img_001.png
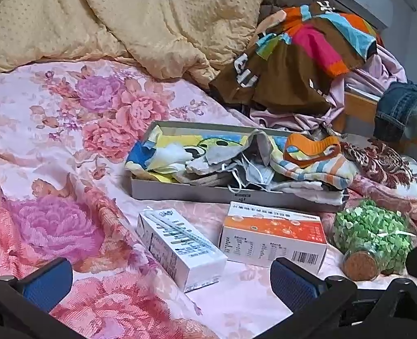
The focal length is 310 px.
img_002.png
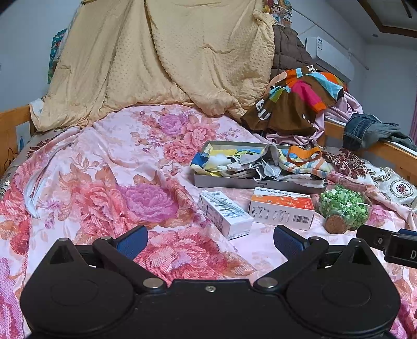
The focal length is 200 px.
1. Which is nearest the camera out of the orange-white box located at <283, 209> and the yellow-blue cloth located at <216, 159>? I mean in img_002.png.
Pretty sure it's the orange-white box.
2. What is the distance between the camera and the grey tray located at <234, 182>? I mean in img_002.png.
Roughly 0.470 metres.
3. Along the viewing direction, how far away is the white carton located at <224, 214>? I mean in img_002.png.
0.332 metres, roughly.
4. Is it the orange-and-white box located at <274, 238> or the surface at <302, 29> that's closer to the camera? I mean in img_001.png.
the orange-and-white box located at <274, 238>
